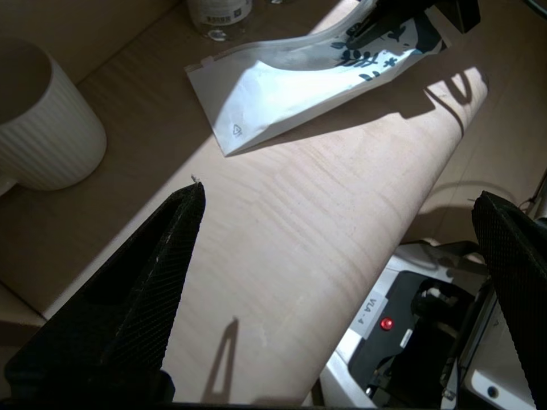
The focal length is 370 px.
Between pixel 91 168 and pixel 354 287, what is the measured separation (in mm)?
260

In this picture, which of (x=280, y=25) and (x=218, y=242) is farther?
(x=280, y=25)

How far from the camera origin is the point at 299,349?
0.29 meters

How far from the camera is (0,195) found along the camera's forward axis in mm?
326

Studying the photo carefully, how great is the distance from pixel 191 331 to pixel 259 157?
16.9cm

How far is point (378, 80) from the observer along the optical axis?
35.7cm

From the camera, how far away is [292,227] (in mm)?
335

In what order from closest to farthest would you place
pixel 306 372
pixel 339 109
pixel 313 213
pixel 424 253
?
pixel 306 372 → pixel 313 213 → pixel 339 109 → pixel 424 253

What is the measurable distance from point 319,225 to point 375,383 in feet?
1.93

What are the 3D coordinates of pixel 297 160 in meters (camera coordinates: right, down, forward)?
(0.024, -0.043, 0.363)

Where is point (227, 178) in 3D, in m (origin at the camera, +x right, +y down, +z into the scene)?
(-0.043, -0.025, 0.356)

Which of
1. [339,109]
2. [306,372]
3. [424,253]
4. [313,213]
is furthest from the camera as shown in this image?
[424,253]

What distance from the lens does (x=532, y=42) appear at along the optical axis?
4.403 ft

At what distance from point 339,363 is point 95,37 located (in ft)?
2.12

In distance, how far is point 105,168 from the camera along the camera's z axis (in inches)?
14.29

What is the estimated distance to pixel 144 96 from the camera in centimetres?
39.7

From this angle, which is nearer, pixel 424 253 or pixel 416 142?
pixel 416 142

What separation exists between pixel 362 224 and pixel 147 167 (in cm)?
20.9

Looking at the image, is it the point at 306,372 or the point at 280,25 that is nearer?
the point at 306,372

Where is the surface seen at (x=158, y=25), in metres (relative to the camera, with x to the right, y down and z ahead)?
(-0.129, -0.204, 0.437)

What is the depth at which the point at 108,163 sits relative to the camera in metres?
0.36

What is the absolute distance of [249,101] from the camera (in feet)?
1.29

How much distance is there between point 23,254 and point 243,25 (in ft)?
1.03
